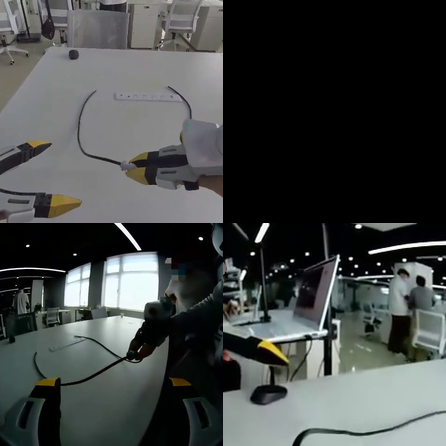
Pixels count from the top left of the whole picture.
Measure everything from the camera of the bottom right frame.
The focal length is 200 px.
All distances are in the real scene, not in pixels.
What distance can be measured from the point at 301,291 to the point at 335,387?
45.1 cm

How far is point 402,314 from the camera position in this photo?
132.52 inches

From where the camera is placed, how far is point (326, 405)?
45.6cm

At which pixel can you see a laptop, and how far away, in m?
(298, 305), 0.840 m

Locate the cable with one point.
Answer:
(376, 431)

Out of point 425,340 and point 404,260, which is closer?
point 425,340

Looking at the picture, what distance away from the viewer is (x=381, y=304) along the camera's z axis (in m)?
5.138

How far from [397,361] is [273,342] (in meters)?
3.173

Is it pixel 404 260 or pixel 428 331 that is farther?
pixel 404 260

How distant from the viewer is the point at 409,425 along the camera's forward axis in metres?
0.395

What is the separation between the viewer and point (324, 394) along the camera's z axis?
513 mm

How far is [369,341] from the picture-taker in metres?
4.574

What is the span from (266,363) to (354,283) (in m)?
5.279

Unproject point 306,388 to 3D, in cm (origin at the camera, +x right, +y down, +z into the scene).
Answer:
(-7.8, 15.4, 54.4)

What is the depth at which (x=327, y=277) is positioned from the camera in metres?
0.622

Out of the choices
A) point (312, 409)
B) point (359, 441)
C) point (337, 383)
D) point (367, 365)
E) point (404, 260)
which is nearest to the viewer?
point (359, 441)

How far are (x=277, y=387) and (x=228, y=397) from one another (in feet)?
0.465

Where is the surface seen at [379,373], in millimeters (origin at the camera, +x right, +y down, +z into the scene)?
(169, 133, 699)

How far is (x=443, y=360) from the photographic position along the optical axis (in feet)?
3.143
